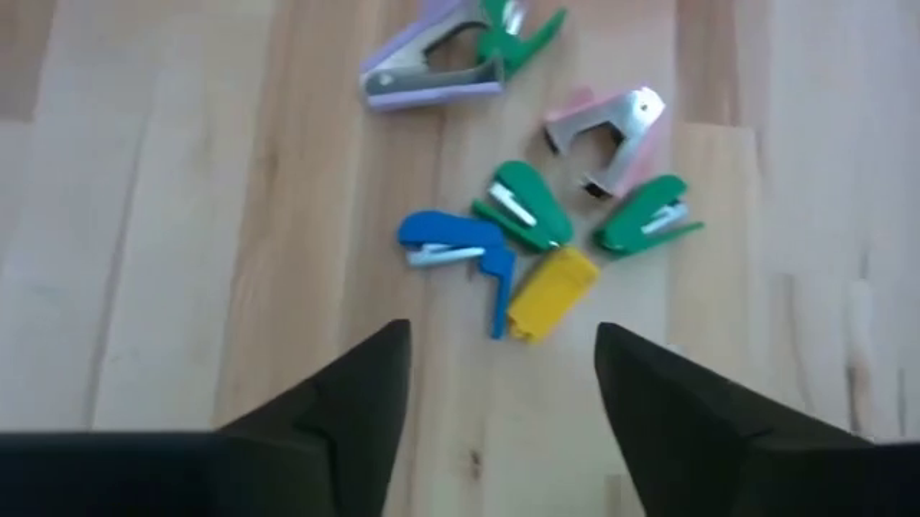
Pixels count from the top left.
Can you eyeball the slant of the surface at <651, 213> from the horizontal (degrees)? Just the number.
8
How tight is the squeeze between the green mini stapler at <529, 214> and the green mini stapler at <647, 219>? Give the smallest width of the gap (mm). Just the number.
11
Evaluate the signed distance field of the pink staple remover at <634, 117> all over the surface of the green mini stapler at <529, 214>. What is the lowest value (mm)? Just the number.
10
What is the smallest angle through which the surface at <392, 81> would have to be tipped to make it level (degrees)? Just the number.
9
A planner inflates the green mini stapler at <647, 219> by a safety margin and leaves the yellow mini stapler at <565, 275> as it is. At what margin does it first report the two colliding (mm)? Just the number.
10
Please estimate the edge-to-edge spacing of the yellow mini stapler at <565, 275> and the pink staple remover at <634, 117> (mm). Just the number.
22
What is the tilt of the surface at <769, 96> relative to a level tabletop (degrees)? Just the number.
0
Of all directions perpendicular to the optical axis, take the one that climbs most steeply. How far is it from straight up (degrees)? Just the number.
82
